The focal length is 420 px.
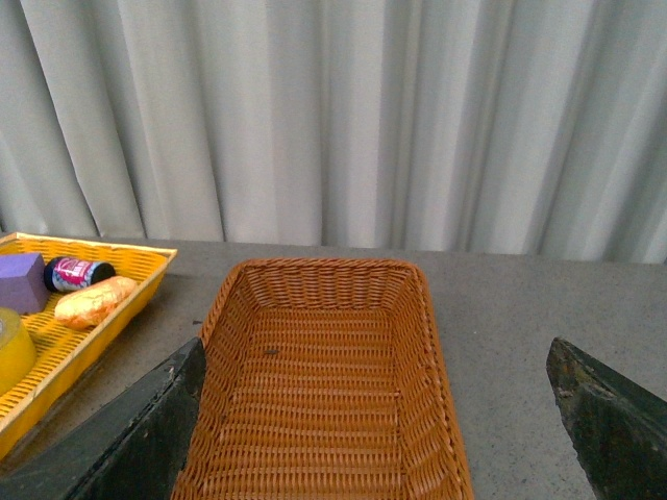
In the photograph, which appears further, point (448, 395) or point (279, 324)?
point (279, 324)

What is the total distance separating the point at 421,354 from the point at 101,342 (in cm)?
34.6

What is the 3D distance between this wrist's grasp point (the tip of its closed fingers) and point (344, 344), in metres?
0.39

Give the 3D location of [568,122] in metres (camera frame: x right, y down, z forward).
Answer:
(0.340, -0.193, 0.598)

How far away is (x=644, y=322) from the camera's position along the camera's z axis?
0.54 metres

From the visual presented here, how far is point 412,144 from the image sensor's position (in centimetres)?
66.0

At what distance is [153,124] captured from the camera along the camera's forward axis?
1.981 ft

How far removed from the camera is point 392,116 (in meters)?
0.62

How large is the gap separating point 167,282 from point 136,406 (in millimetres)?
588

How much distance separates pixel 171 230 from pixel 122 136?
0.17 m

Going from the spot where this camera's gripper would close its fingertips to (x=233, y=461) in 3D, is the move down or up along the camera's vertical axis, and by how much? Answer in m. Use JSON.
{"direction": "down", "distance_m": 0.155}

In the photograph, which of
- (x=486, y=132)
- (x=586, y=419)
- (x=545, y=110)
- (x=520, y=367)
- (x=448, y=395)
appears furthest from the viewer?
(x=486, y=132)

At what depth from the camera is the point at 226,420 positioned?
1.286ft

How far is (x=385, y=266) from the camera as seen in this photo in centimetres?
52.5

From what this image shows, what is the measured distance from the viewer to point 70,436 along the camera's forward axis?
0.225ft

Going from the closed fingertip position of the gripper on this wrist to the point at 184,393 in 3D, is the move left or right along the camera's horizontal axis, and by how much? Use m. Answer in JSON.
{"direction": "left", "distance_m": 0.040}

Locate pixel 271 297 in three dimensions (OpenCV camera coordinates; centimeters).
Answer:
(-8.2, 5.5, 54.3)

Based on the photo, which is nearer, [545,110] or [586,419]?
[586,419]

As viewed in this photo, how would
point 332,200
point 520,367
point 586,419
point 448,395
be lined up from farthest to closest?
point 332,200 → point 520,367 → point 448,395 → point 586,419

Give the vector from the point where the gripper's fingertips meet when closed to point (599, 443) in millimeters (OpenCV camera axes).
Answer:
(45, 15, -19)

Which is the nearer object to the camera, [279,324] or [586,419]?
[586,419]

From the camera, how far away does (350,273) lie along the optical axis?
20.93 inches

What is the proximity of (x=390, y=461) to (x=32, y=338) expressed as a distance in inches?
17.93

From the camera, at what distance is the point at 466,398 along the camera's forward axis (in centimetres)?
42.8

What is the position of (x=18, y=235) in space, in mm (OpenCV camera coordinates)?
(-482, -30, 626)

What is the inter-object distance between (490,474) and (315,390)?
0.578 ft

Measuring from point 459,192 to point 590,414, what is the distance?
614 mm
